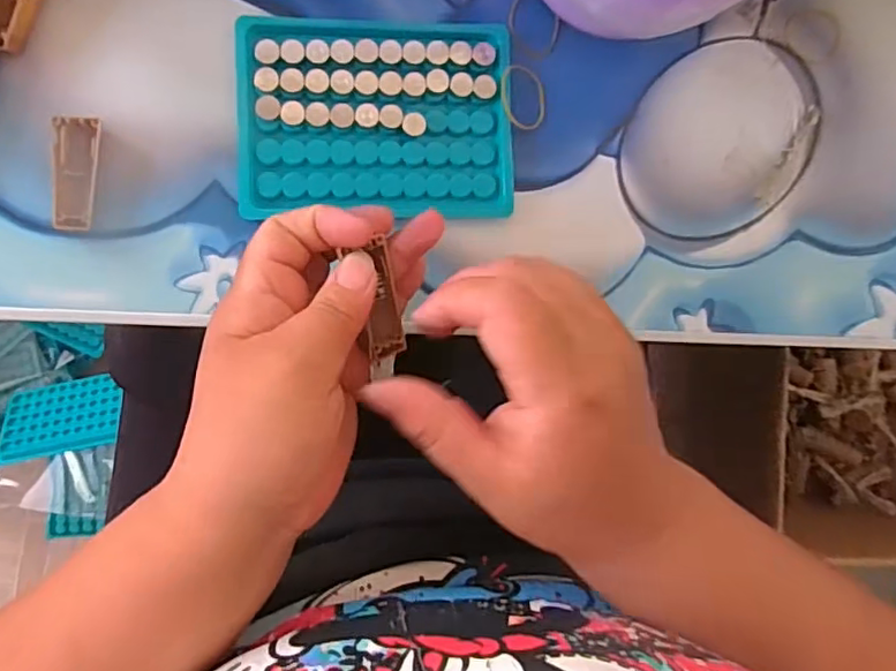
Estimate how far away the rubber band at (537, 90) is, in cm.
32.7
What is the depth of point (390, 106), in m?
0.310
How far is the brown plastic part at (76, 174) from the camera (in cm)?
29.3
